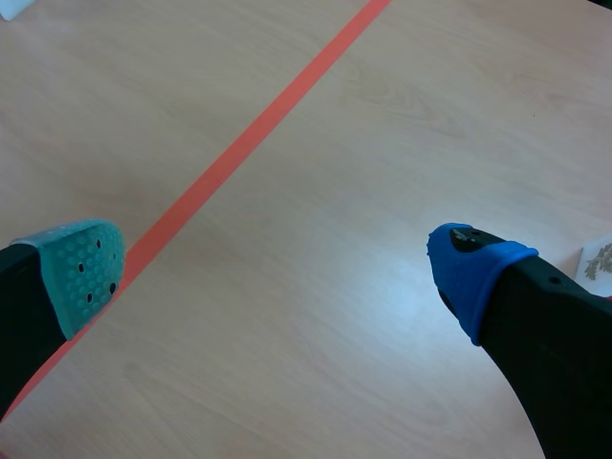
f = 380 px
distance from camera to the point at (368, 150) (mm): 351
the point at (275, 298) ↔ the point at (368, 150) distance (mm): 163
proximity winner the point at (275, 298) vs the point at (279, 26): point at (275, 298)
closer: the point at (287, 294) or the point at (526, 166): point at (287, 294)
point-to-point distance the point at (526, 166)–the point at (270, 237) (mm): 255
